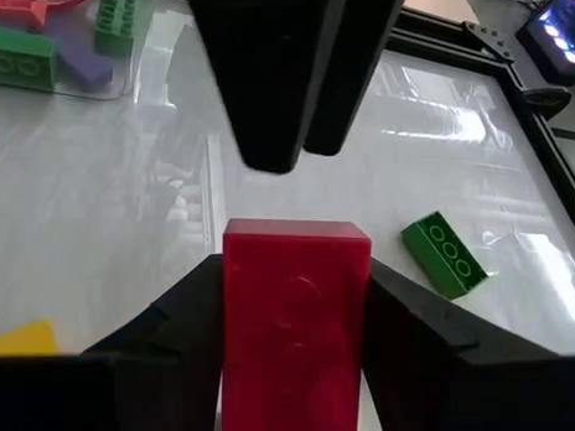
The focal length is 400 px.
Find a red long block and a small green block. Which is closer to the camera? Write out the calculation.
Red long block: at (295, 263), depth ≈ 8.7 cm
Small green block: at (455, 271), depth ≈ 30.6 cm
Compare the depths: 8.7 < 30.6
Closer to the camera: red long block
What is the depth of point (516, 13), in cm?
372.2
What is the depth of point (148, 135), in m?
0.307
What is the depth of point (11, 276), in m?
0.227
